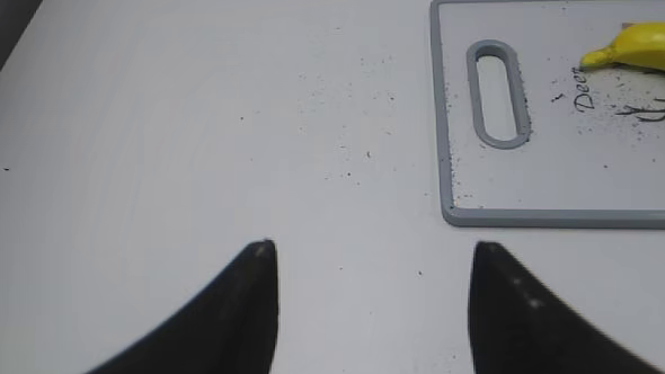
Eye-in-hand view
**What's the sideways correction so the jaws line up with the cutting board @ (549, 144), in millimeters? Leave out the unit. Count right as positive.**
129

**How far does the arm still need to advance before the fingertips are even with the cutting board @ (549, 144), in millimeters? Leave out the unit.**
269

